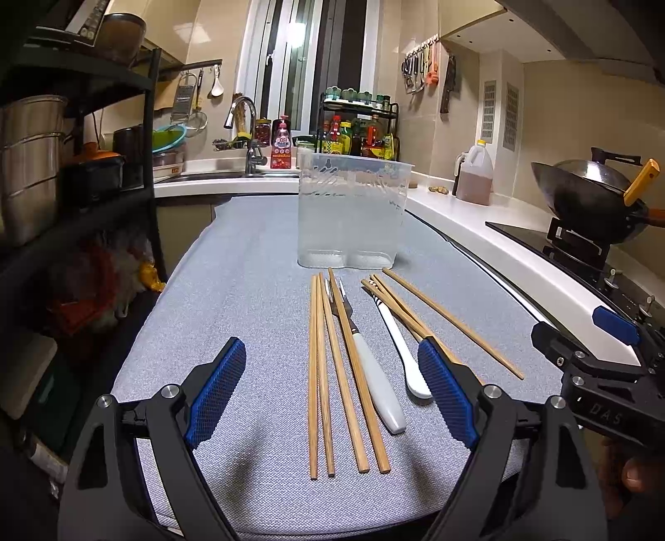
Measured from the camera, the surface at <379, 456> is 122 mm away.
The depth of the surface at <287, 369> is 187 mm.
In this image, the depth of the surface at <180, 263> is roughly 350 mm.
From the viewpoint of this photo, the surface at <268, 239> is 434 mm away.
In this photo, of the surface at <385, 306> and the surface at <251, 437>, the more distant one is the surface at <385, 306>.
